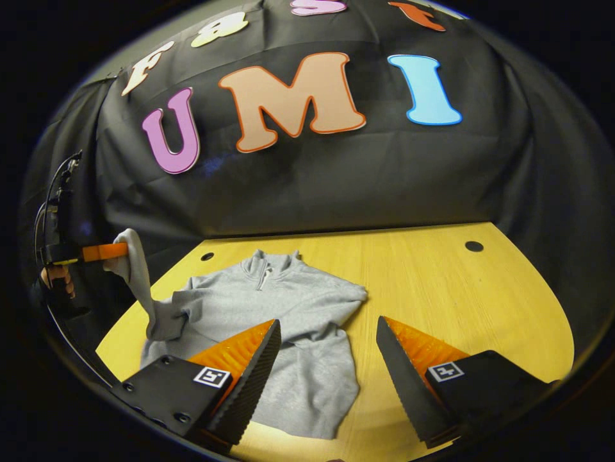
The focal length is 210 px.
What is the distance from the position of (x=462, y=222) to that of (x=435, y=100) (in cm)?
44.6

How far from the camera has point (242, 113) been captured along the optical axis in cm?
48.6

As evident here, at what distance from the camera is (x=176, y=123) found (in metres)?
0.48

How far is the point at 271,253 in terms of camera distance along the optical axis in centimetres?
62.1

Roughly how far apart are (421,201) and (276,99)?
1.741 ft

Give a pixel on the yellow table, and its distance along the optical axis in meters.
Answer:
(459,289), 0.315 meters

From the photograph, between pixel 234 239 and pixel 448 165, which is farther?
pixel 234 239

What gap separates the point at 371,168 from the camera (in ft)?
1.70

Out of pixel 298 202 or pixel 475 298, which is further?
pixel 298 202

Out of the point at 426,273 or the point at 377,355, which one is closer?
the point at 377,355

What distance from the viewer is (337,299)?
35.0 centimetres

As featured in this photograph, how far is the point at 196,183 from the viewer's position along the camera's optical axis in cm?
62.3

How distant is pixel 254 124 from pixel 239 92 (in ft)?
0.45

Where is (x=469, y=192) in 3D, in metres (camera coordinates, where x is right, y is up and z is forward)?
(0.484, 0.137, 0.470)

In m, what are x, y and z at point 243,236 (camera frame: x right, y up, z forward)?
(-0.244, -0.023, 0.759)

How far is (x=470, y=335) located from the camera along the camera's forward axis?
21.3 centimetres

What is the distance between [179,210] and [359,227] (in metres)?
0.67

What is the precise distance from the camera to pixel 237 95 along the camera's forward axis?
17.89 inches
